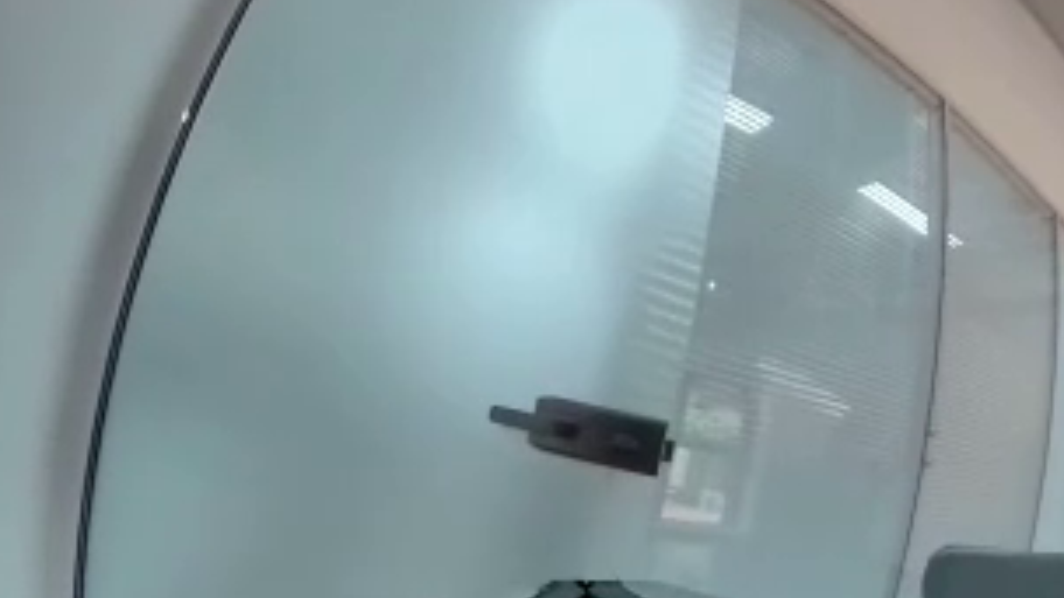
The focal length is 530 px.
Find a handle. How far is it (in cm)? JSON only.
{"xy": [589, 438], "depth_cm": 66.2}
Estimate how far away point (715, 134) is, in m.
0.72
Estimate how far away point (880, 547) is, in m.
1.36
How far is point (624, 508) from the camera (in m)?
0.69
